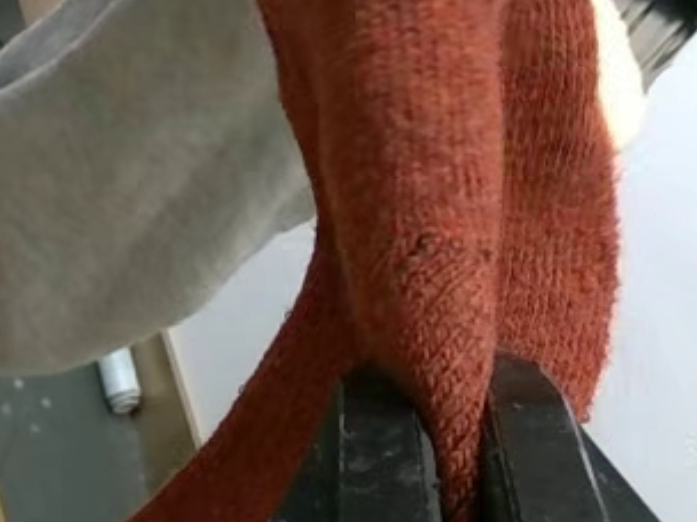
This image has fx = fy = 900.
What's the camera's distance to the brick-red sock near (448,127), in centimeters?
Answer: Around 8.5 cm.
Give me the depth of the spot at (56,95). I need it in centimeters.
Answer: It's roughly 20.0 cm from the lens.
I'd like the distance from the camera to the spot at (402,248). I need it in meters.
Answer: I'd estimate 0.081 m.
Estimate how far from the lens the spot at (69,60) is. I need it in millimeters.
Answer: Approximately 196 mm.
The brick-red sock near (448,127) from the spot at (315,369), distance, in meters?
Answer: Roughly 0.032 m.
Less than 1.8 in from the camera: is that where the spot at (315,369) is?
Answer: no
